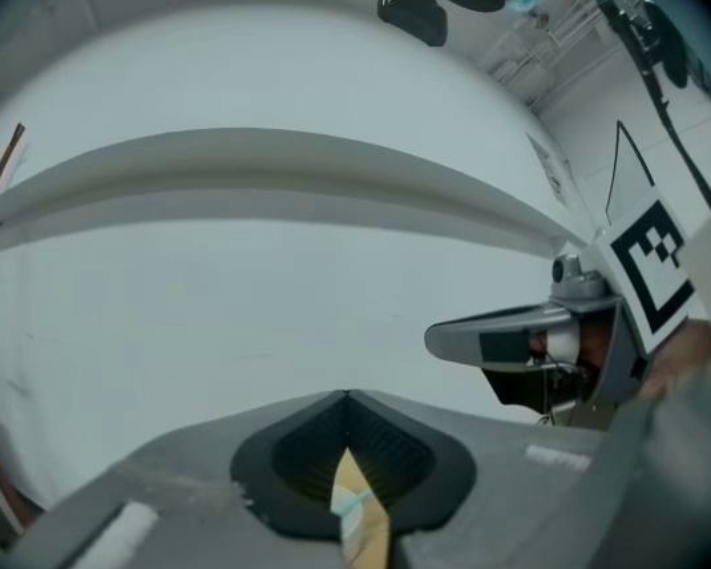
the surface at column 411, row 380 z-depth - 21.5 in
larger camera distance the surface at column 214, row 117 or the surface at column 340, row 216 - The surface at column 340, row 216
distance the surface at column 214, row 117 to the surface at column 173, row 212 - 10.2 in
